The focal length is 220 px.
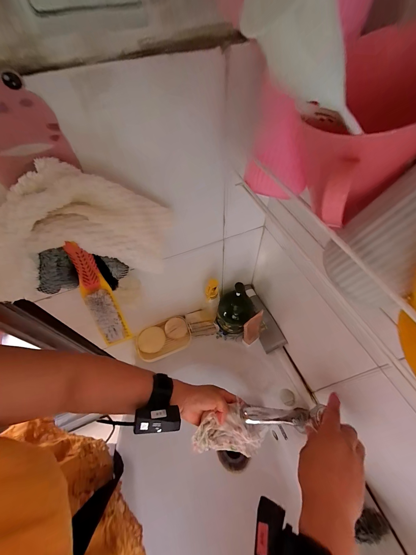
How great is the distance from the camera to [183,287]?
19.14 inches

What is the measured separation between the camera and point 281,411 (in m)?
0.378

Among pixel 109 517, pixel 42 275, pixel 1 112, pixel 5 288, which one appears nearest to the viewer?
pixel 1 112

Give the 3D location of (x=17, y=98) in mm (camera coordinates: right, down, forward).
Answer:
(-156, -147, 180)

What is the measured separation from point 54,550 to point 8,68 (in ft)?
1.230

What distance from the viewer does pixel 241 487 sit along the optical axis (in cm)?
42.0

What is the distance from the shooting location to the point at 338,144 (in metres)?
0.116

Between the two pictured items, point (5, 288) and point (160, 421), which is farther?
point (160, 421)

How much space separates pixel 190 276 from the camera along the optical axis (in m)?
0.463

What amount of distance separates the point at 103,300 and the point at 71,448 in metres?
0.264

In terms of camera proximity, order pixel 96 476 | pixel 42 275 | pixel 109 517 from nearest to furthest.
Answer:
1. pixel 42 275
2. pixel 109 517
3. pixel 96 476

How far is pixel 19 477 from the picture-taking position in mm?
192

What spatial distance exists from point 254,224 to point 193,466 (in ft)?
1.634

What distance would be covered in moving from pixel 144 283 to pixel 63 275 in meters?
0.168

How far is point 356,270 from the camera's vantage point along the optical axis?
0.132 meters

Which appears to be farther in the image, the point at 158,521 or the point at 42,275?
the point at 158,521

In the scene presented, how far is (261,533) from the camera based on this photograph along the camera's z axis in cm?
24.2

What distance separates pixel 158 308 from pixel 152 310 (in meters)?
0.015

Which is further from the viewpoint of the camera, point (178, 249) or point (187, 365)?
point (187, 365)

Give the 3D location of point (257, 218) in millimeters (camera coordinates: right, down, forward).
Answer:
(90, -107, 401)

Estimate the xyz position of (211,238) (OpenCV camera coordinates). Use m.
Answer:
(0.007, -0.071, 0.399)

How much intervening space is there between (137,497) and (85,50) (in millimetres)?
634

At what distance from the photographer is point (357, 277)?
0.435 ft
